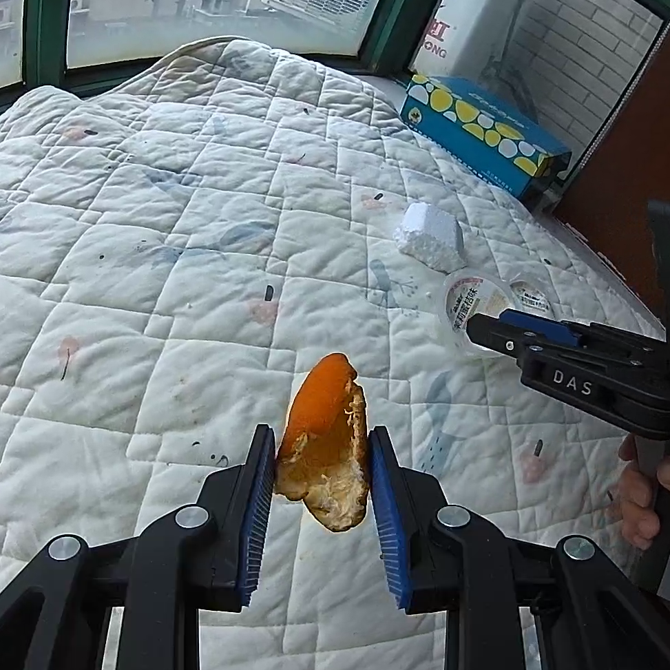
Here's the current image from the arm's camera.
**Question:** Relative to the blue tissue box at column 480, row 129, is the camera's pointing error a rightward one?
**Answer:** no

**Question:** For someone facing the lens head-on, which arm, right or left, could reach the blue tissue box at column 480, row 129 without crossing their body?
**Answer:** left

